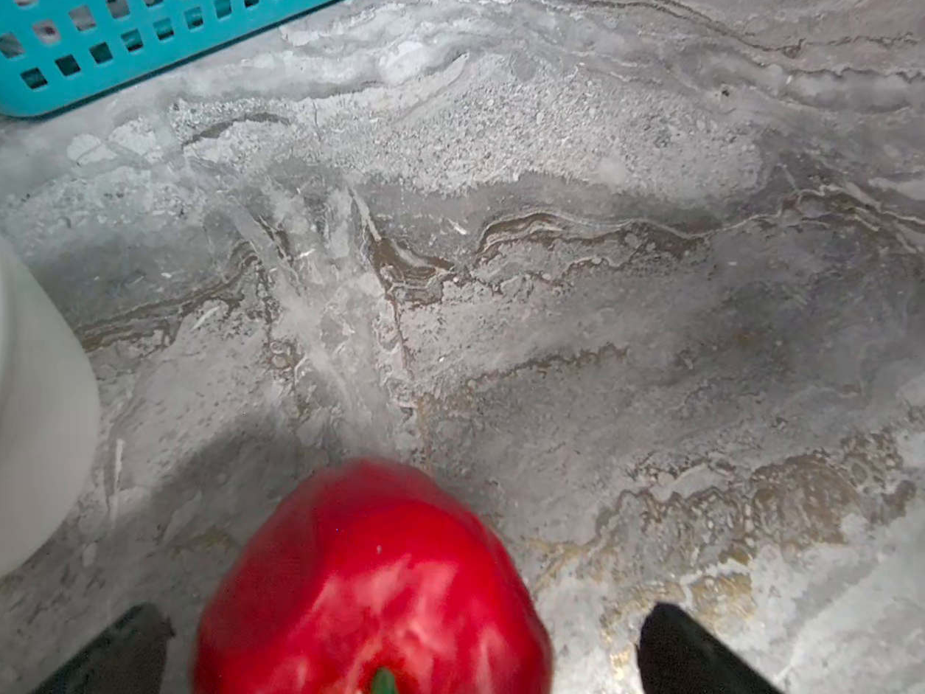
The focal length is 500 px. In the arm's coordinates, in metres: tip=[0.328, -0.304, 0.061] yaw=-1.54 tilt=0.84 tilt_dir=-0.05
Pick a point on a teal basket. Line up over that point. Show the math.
Teal basket: at (37, 20)
Where the gripper would land: (408, 636)
Gap right in the picture: about -0.105 m
Gap up in the picture: about 0.148 m
Picture right, in the arm's axes = (cos(yaw), sin(yaw)) = (cos(-1.54), sin(-1.54)) = (0.031, -1.000)
Picture up, in the arm's axes = (-sin(yaw), cos(yaw)) = (1.000, 0.031)
Move = gap right * picture right + gap up * picture up = -0.105 * (0.031, -1.000) + 0.148 * (1.000, 0.031) = (0.145, 0.110) m
Goal = tip + move = (0.328, -0.304) + (0.145, 0.110) = (0.473, -0.194) m
Distance to move = sqrt(0.145^2 + 0.110^2) = 0.182 m
Lined up already (within 0.02 m)? 0.182 >= 0.02, so no
